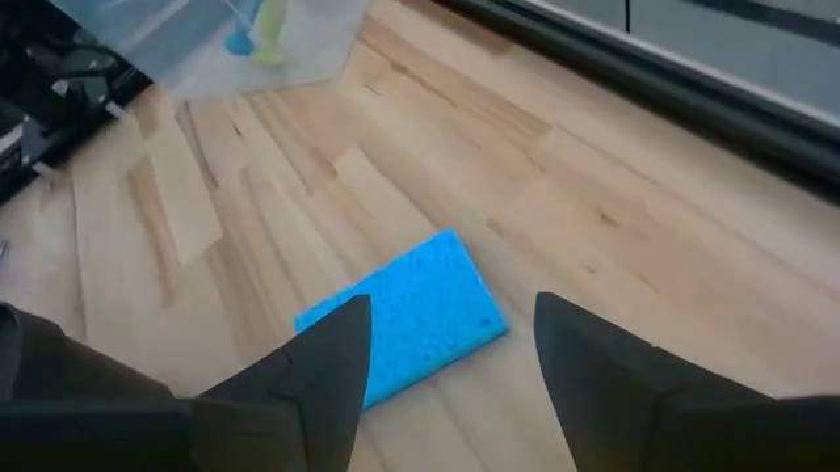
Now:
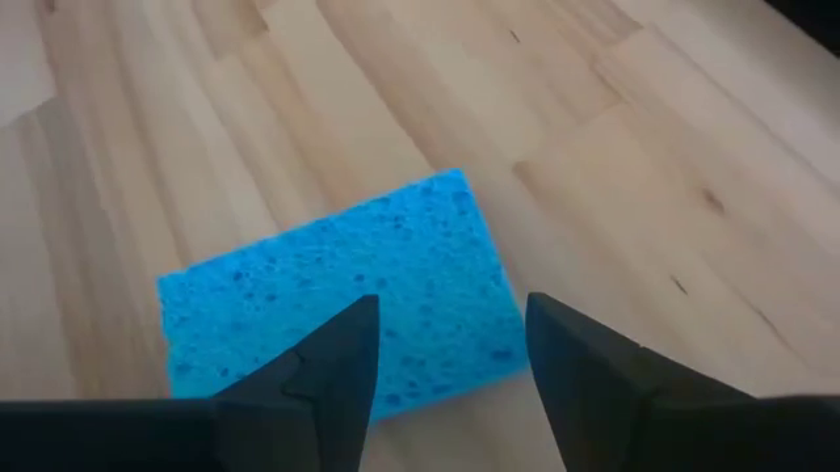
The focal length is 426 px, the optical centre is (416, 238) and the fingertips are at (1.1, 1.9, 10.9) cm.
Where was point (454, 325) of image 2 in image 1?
[456, 312]
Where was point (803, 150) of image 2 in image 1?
[661, 181]
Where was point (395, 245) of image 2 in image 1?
[419, 275]
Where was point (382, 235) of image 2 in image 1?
[411, 271]
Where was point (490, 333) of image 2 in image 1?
[477, 312]
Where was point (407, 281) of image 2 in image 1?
[427, 293]
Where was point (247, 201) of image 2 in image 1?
[335, 269]
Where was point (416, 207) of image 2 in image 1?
[428, 253]
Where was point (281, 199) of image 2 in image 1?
[354, 265]
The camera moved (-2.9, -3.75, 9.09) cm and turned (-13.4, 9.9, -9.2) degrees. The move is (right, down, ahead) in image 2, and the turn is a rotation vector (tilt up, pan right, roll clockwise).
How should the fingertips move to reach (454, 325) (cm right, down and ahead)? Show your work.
Match in image 1: (456, 312)
Lens distortion: small
Without the rotation = (456, 312) rotated by (13.4, -9.9, 9.2) degrees = (378, 211)
Disparity in y = 211 - 325 = -114 px
Pixels from centre = 211 - 238 = -27 px
Depth = (focal length × move down - pixels from centre × move ahead) / disparity = (426 × (-3.75) - (-27) × 9.09) / (-114) = (-1597.5 - (-245.43)) / (-114) = -1352.07 / (-114) = 11.9 cm
Right of the camera = (x - centre x) × depth / focal length = (454 - 416) × 11.9 / 426 = 1.1 cm
Down from the camera = (y - centre y) × depth / focal length = (325 - 238) × 11.9 / 426 = 2.4 cm
Offset = (right, down, depth) - fingertips = (1.1, 2.4, 11.9) - (1.1, 1.9, 10.9) = (0.0, 0.5, 1.0) cm
Would the fingertips close on that exact spot? maybe
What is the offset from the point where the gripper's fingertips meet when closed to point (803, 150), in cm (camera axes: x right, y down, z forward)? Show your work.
Match in image 1: (661, 181)
Lens distortion: small
Without the rotation = (661, 181) rotated by (13.4, -9.9, 9.2) degrees = (593, 118)
Disparity in x = 593 - 803 = -210 px
Pixels from centre = 593 - 416 = 177 px
Depth = (focal length × move right - pixels from centre × move ahead) / disparity = (426 × (-2.9) - 177 × 9.09) / (-210) = (-1235.4 - 1608.93) / (-210) = -2844.33 / (-210) = 13.5 cm
Right of the camera ≈ 12.4 cm
Down from the camera ≈ -2.9 cm
Offset = (right, down, depth) - fingertips = (12.4, -2.9, 13.5) - (1.1, 1.9, 10.9) = (11.3, -4.8, 2.6) cm
Would the fingertips close on that exact spot? no
